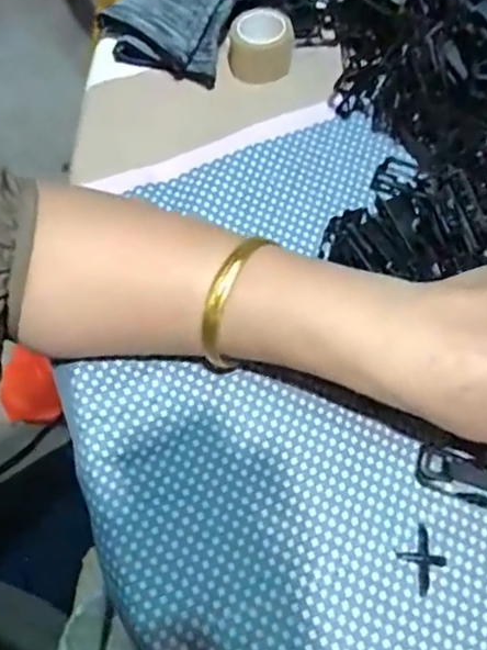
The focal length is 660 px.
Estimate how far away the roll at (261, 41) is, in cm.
38.9
